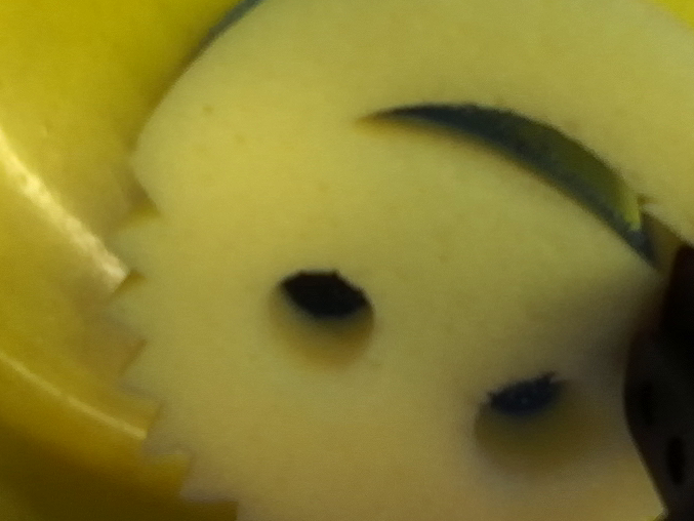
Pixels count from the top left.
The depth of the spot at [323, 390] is sixteen centimetres.
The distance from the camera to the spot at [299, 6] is fourteen centimetres.
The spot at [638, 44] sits thirteen centimetres from the camera.
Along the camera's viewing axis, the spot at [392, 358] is sixteen centimetres out.
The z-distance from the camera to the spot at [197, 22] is eighteen centimetres.
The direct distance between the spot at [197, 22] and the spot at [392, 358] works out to six centimetres.
